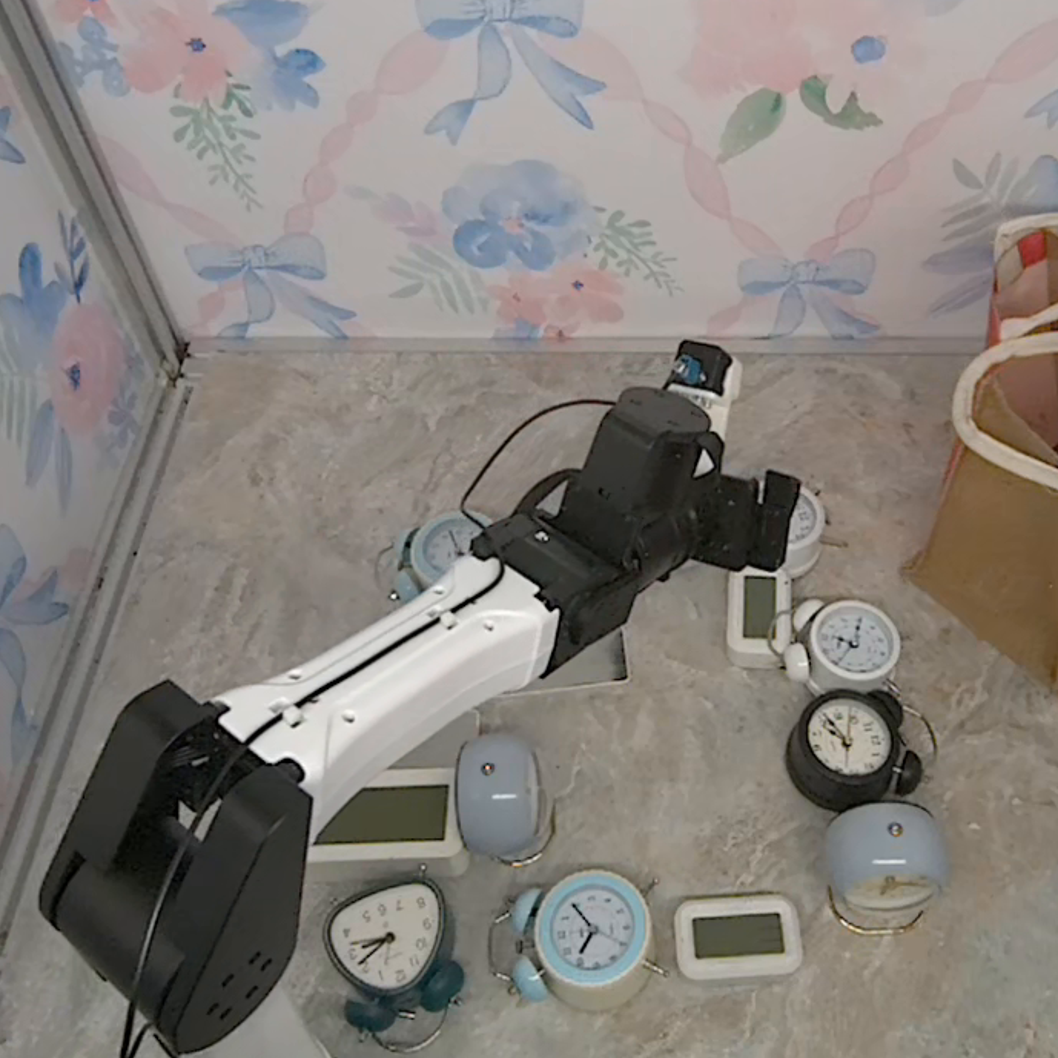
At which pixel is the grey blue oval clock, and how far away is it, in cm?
(498, 786), 83.1 cm
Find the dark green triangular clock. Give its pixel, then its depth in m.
(387, 937), 0.809 m
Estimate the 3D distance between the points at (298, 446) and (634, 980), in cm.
62.5
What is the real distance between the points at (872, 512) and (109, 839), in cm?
77.1
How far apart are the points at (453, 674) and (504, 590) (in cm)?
6.2
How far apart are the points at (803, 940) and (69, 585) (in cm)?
74.3
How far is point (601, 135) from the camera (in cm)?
107.9
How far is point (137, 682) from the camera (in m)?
0.99
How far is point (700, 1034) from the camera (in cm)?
81.2
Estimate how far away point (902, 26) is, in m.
0.99
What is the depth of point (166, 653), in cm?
100.7
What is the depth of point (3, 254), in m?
0.98
